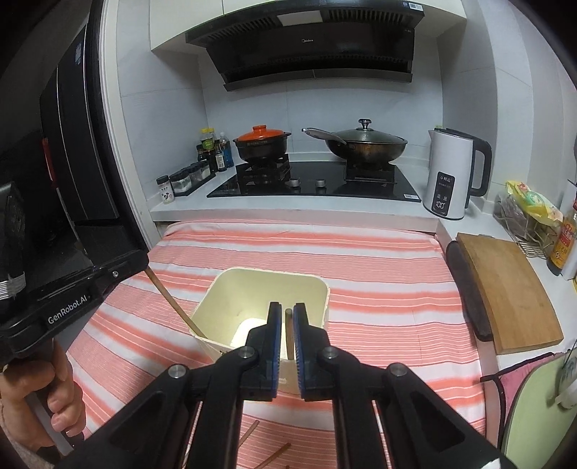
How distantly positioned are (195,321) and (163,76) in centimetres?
106.3

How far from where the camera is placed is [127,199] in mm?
693

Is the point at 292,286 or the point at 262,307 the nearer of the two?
the point at 292,286

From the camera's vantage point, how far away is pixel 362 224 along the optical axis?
1.921 feet

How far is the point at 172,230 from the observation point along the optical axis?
0.709 m

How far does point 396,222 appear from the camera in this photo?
0.555 metres

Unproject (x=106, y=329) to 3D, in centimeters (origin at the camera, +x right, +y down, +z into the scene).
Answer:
(-42.3, 19.0, 37.5)

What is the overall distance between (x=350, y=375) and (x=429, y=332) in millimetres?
350

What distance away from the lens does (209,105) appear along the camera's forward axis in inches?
39.69

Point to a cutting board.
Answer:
[505, 285]

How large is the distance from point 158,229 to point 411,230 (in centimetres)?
94.0

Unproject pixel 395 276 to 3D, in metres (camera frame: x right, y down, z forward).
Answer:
(0.237, 0.059, 0.434)

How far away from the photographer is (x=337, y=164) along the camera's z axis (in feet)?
3.089

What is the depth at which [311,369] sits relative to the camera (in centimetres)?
7.1

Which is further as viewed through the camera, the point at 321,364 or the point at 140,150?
the point at 140,150

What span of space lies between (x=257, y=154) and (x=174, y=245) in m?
0.468

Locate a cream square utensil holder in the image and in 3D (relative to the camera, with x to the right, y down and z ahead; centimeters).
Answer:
(231, 285), at (-8.2, 5.5, 33.1)

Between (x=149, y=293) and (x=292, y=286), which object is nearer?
(x=292, y=286)

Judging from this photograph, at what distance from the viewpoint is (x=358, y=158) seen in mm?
684
